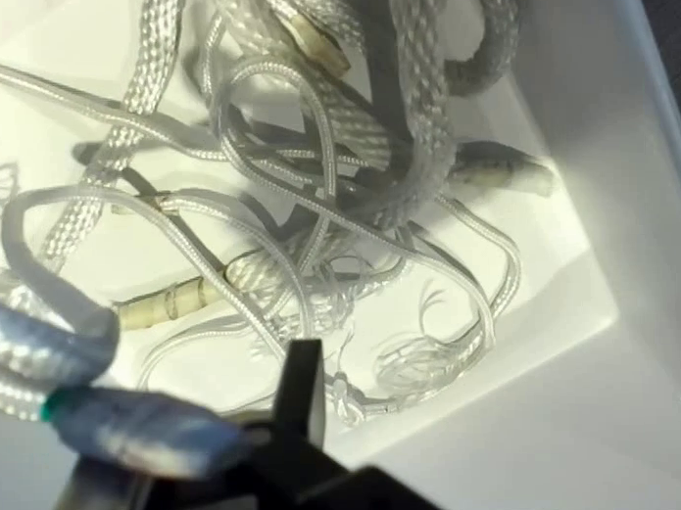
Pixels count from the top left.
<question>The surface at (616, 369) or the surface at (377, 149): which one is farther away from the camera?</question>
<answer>the surface at (616, 369)</answer>
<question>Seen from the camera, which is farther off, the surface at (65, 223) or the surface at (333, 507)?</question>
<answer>the surface at (65, 223)</answer>
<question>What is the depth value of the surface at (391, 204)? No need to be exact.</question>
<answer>36 cm</answer>
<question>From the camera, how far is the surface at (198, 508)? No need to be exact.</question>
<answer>11 cm</answer>
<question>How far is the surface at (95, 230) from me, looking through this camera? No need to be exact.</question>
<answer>36 cm</answer>
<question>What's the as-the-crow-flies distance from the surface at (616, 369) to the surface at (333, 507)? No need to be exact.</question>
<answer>35 cm</answer>
